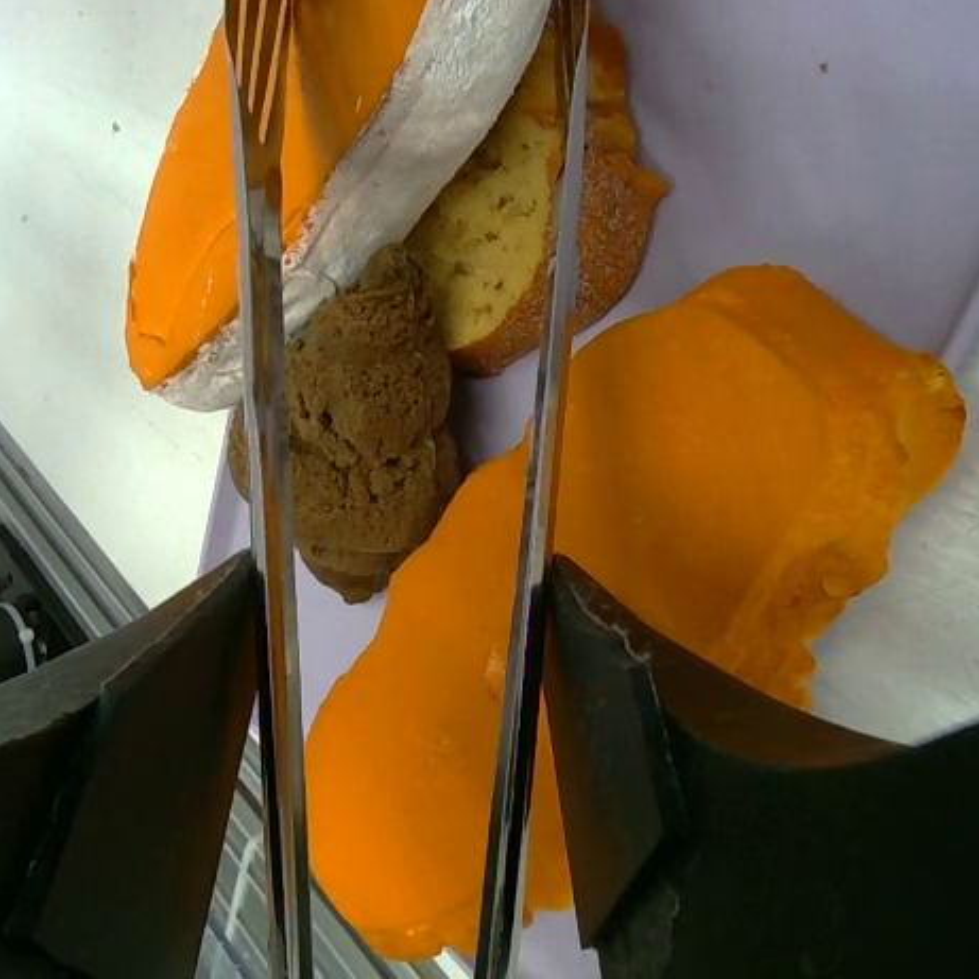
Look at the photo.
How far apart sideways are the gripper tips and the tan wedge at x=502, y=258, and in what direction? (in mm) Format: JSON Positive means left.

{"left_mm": -22}

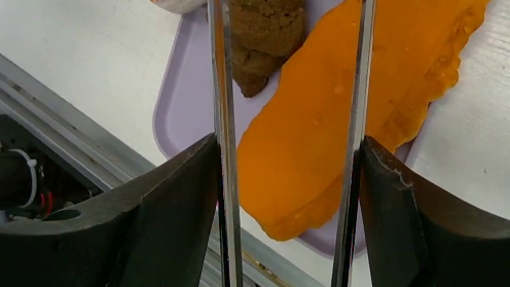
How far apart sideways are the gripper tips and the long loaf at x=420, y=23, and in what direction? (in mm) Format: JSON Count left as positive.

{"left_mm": -68}

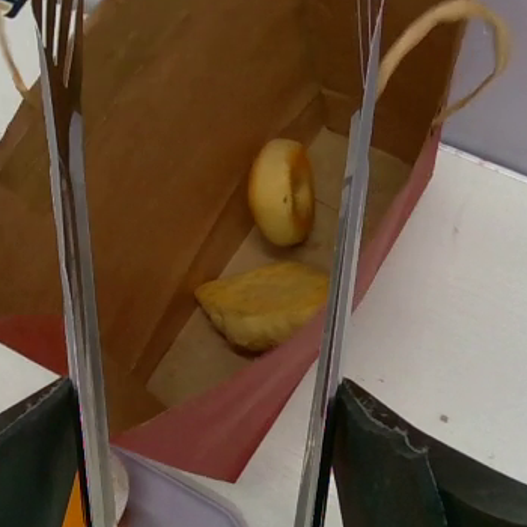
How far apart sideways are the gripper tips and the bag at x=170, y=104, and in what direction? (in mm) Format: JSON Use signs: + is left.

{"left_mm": 31}

